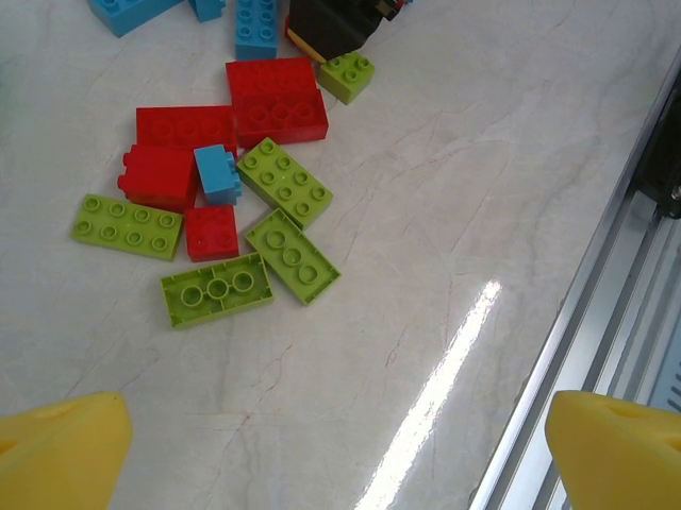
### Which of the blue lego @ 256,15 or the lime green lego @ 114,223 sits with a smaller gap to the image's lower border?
the lime green lego

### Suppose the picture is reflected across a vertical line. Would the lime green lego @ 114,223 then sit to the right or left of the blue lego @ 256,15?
right

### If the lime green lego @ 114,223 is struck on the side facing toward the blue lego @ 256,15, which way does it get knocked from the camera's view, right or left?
left

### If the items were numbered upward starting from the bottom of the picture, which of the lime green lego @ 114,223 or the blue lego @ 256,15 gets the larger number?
the blue lego

